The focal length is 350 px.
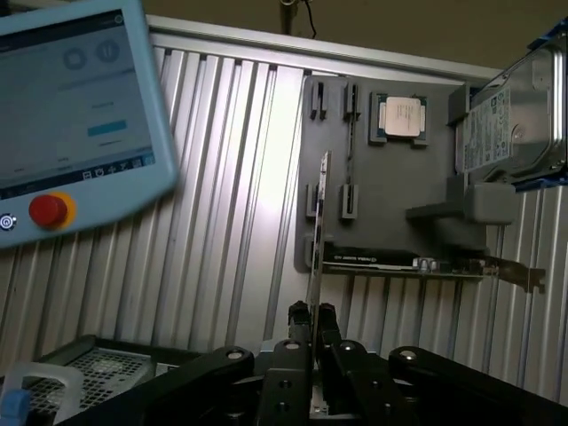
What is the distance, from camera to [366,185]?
1.227 ft

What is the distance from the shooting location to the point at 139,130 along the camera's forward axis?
0.344 metres

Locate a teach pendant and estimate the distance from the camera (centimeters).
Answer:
(72, 115), 34.7 centimeters

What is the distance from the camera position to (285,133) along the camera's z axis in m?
0.385

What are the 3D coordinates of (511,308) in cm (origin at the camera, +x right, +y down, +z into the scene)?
(24.9, 10.0, 37.7)

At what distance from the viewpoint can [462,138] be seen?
0.357 meters

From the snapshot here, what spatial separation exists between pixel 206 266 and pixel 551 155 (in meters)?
0.314

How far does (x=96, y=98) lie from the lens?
34.6 cm

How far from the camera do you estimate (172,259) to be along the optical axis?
14.67 inches

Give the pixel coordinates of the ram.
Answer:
[317,230]

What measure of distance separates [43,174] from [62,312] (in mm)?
145

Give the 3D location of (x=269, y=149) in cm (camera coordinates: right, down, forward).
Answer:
(-1.5, -7.4, 38.4)

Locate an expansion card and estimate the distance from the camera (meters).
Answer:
(417, 263), 0.305 meters

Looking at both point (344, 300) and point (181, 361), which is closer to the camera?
point (181, 361)

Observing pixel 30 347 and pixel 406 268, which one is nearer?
pixel 406 268

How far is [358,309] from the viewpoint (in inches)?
14.83

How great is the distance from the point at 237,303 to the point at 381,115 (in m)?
0.250

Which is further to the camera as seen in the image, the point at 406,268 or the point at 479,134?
the point at 479,134

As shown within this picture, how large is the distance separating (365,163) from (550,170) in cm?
17.0

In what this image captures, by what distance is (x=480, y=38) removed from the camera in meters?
1.310

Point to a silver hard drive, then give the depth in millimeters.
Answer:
(510, 115), 281 millimeters
